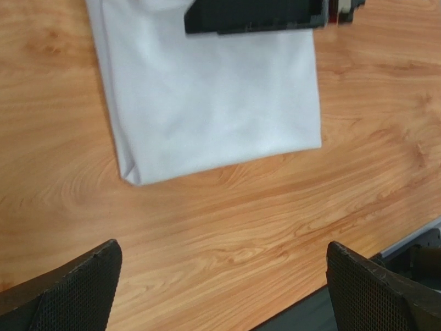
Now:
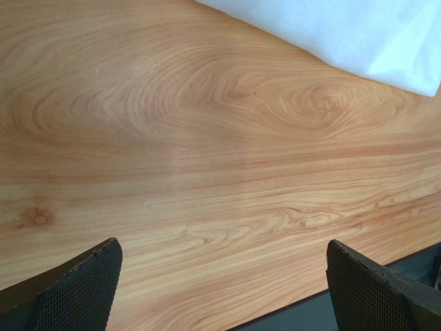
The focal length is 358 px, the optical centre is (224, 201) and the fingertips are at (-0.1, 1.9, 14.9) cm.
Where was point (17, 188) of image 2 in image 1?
out of view
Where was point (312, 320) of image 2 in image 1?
out of view
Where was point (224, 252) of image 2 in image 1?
[167, 295]
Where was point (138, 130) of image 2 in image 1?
[72, 212]
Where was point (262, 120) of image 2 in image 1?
[170, 187]
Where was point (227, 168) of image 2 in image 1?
[151, 227]
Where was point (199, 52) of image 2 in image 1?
[106, 151]
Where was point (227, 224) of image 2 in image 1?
[163, 271]
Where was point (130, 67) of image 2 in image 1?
[59, 170]
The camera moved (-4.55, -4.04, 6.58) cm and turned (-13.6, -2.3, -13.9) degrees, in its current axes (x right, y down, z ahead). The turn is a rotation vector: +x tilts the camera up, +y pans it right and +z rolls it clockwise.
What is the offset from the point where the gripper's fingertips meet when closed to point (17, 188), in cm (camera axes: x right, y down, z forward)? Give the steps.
Same point in image 1: out of view, so can't triangulate
Estimated depth: about 16.3 cm
Right of the camera = (x - centre x) * depth / focal length = (17 - 224) * 16.3 / 358 = -9.4 cm
Down from the camera = (y - centre y) * depth / focal length = (188 - 201) * 16.3 / 358 = -0.6 cm
Offset = (right, down, depth) - fingertips = (-9.4, -0.6, 16.3) - (-0.1, 1.9, 14.9) = (-9.3, -2.5, 1.4) cm
Is that point where the fingertips would close? no
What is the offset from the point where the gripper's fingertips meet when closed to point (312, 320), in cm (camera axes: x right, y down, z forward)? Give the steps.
Same point in image 1: out of view, so can't triangulate
Estimated depth: about 32.7 cm
Right of the camera = (x - centre x) * depth / focal length = (312 - 224) * 32.7 / 358 = 8.0 cm
Down from the camera = (y - centre y) * depth / focal length = (320 - 201) * 32.7 / 358 = 10.9 cm
Offset = (right, down, depth) - fingertips = (8.0, 10.9, 32.7) - (-0.1, 1.9, 14.9) = (8.1, 9.0, 17.8) cm
Is that point where the fingertips would close? no
